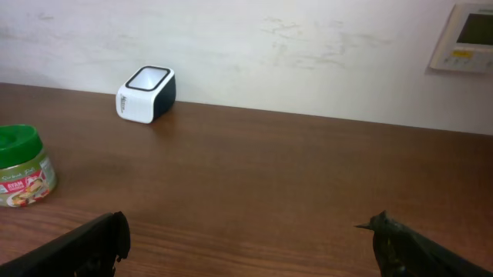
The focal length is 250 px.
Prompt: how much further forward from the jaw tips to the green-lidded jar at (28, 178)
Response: Still 17.5 cm.

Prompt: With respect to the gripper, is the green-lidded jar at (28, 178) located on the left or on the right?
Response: Left, that's it.

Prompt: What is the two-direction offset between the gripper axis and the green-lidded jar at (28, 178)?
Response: It's 25.9 cm to the left and 9.5 cm down.

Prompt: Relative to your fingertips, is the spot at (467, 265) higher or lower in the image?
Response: In the image, the spot at (467, 265) appears lower than the fingertips.

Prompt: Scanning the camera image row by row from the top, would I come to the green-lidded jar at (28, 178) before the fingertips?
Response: Yes.

